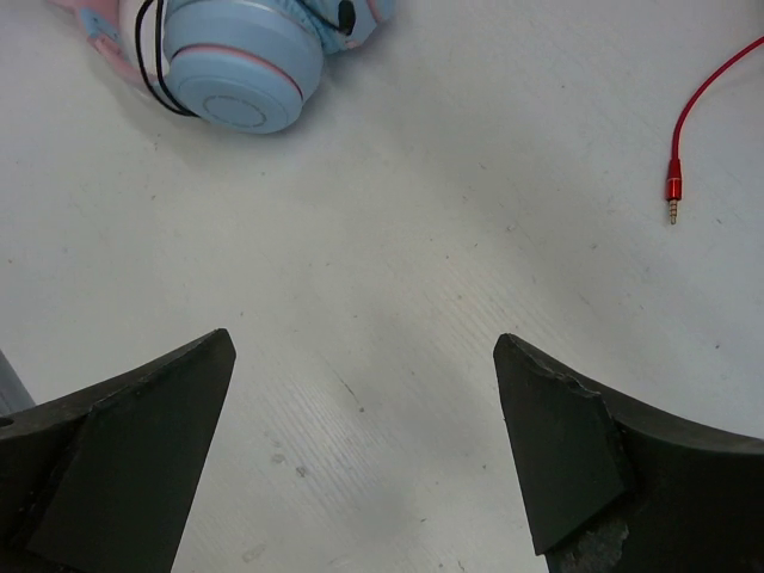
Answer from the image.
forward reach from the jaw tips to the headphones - 14.8 cm
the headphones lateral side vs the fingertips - left
